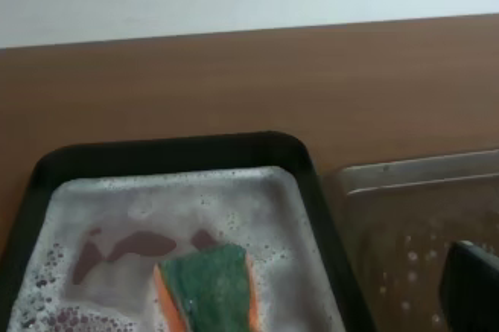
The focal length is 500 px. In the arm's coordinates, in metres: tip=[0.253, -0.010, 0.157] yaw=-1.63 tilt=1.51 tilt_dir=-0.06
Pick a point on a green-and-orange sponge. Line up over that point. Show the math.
Green-and-orange sponge: at (213, 309)
Spot straight below the gripper: below the picture
Offset right in the picture ≈ -0.001 m
Offset up in the picture ≈ 0.096 m
Picture right, in the arm's axes = (cos(yaw), sin(yaw)) = (cos(-1.63), sin(-1.63)) = (-0.059, -0.998)
Picture up, in the arm's axes = (-sin(yaw), cos(yaw)) = (0.998, -0.059)
Move = offset right * picture right + offset up * picture up = -0.001 * (-0.059, -0.998) + 0.096 * (0.998, -0.059) = (0.096, -0.005) m
Goal = tip + move = (0.253, -0.010) + (0.096, -0.005) = (0.349, -0.015) m
Length of the move = sqrt(0.096^2 + (-0.005)^2) = 0.096 m
Already lined up (within 0.02 m)? 0.096 >= 0.02, so no
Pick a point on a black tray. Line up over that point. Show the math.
Black tray: at (172, 153)
Spot straight below the gripper: below the picture
Offset right in the picture ≈ -0.028 m
Offset up in the picture ≈ 0.231 m
Picture right, in the arm's axes = (cos(yaw), sin(yaw)) = (cos(-1.63), sin(-1.63)) = (-0.059, -0.998)
Picture up, in the arm's axes = (-sin(yaw), cos(yaw)) = (0.998, -0.059)
Move = offset right * picture right + offset up * picture up = -0.028 * (-0.059, -0.998) + 0.231 * (0.998, -0.059) = (0.232, 0.014) m
Goal = tip + move = (0.253, -0.010) + (0.232, 0.014) = (0.485, 0.004) m
Length of the move = sqrt(0.232^2 + 0.014^2) = 0.232 m
Already lined up (within 0.02 m)? 0.232 >= 0.02, so no
